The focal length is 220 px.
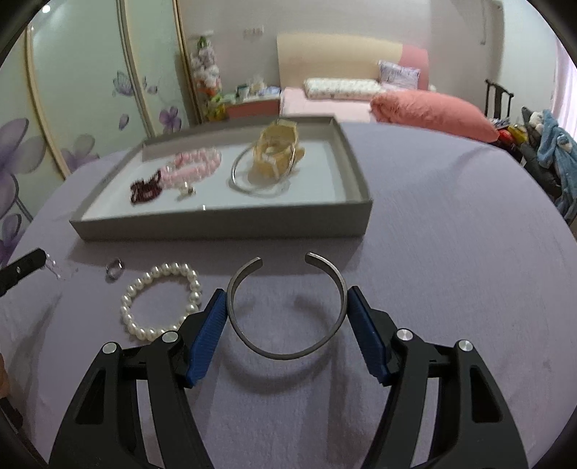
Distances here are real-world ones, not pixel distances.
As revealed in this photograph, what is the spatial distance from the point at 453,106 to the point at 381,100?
17.35 inches

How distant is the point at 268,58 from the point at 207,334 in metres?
2.244

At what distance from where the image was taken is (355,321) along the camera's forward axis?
10.0 cm

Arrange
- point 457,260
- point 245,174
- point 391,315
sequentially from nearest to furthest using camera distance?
point 391,315 → point 457,260 → point 245,174

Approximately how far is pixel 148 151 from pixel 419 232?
0.413 m

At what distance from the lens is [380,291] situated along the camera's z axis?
0.140 meters

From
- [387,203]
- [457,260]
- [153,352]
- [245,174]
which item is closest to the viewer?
[153,352]

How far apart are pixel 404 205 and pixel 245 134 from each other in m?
0.240

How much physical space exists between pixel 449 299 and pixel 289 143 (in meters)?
0.217

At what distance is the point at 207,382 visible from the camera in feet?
0.345

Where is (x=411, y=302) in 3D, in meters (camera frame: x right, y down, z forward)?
(0.084, 0.047, 0.131)

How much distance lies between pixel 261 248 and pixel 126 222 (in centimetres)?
13.1

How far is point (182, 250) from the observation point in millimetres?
177

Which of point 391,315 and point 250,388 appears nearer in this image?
point 250,388

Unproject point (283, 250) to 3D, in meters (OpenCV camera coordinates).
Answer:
(-0.004, 0.012, 0.170)

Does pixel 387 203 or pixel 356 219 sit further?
pixel 387 203

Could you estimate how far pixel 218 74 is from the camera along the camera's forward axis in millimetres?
1600

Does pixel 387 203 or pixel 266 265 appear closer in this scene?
pixel 266 265

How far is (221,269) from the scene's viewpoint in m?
0.162

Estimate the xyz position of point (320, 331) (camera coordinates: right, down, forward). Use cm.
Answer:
(1.9, 5.9, 12.6)

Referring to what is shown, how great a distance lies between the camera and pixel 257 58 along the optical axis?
1.579 m

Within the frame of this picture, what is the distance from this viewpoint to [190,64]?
1466mm

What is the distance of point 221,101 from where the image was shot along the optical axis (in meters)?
1.693
